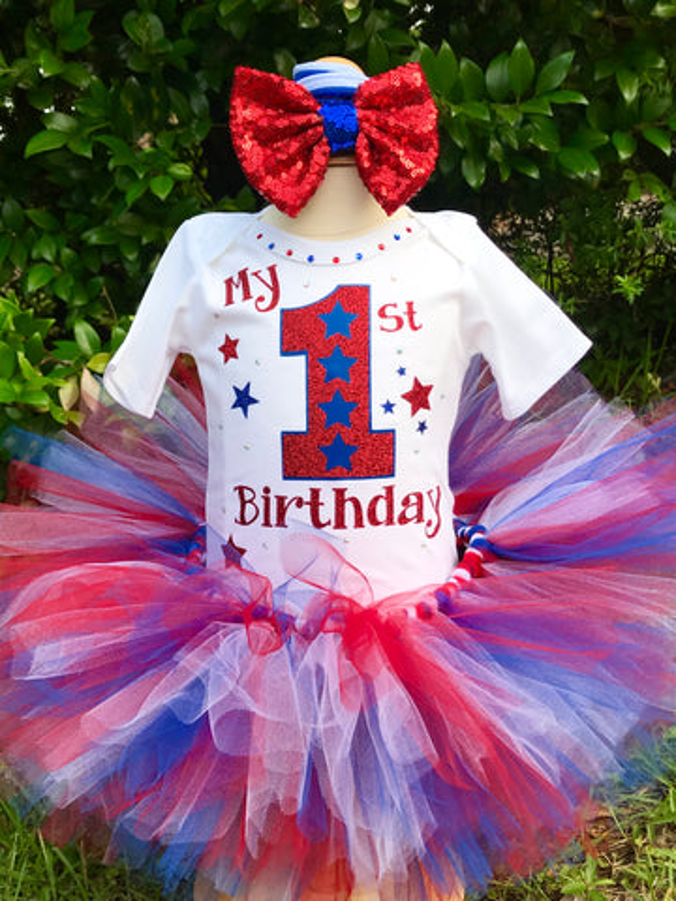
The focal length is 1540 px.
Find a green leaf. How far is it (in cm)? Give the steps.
Position in the image: (521, 68)
Edges: (521, 38), (521, 96)
Apparent size = 96 - 38 = 58 px
True size ~ 4.5 cm
Distance = focal length * true size / apparent size = 1540 * 4.5 / 58 = 119.5 cm
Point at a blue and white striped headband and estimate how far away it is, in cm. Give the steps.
Position in the image: (333, 98)
Edges: (320, 61), (350, 149)
Apparent size = sqrt((350 - 320)**2 + (149 - 61)**2) = 93 px
True size ~ 5.4 cm
Distance = focal length * true size / apparent size = 1540 * 5.4 / 93 = 89.4 cm
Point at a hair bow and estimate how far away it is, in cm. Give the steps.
Position in the image: (327, 128)
Edges: (231, 134), (436, 136)
Apparent size = sqrt((436 - 231)**2 + (136 - 134)**2) = 205 px
True size ~ 11.9 cm
Distance = focal length * true size / apparent size = 1540 * 11.9 / 205 = 89.4 cm
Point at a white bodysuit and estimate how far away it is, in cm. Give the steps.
Position in the image: (338, 378)
Edges: (109, 389), (586, 348)
Apparent size = sqrt((586 - 109)**2 + (389 - 348)**2) = 479 px
True size ~ 28.4 cm
Distance = focal length * true size / apparent size = 1540 * 28.4 / 479 = 91.3 cm
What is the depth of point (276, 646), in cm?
86.0
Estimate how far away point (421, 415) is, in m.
0.915
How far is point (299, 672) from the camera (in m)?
0.850
